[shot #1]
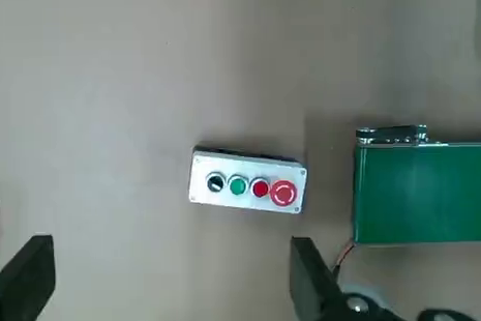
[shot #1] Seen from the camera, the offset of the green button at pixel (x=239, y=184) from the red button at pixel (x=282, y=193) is 62 mm left, 11 mm up and 7 mm forward.
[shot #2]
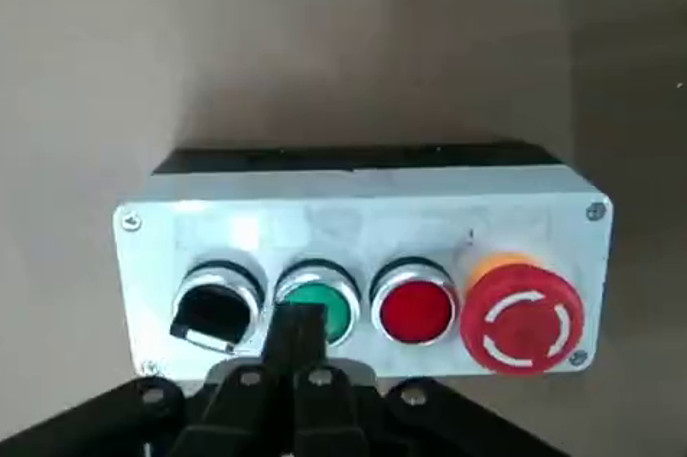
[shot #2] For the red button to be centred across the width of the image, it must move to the left.
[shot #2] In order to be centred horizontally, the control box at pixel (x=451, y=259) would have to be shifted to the left.
